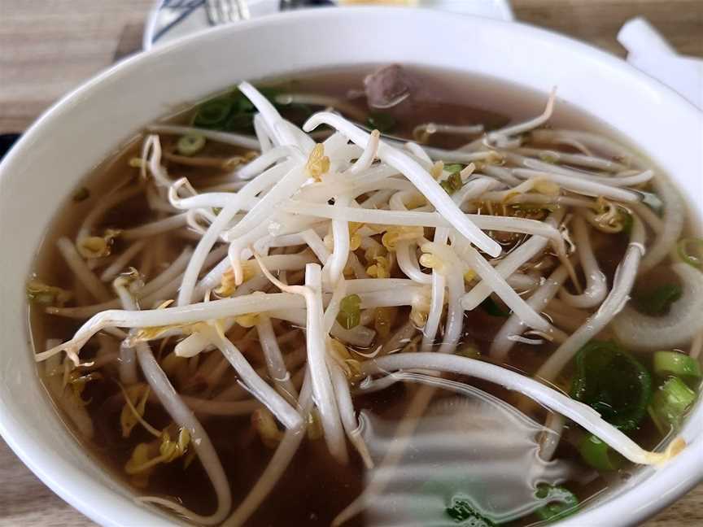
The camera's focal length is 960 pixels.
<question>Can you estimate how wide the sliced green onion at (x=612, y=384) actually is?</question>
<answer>1.8cm</answer>
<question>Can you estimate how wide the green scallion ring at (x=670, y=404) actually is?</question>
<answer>0.9cm</answer>
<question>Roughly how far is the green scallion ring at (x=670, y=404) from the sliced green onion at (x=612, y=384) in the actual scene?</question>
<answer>1.5cm</answer>
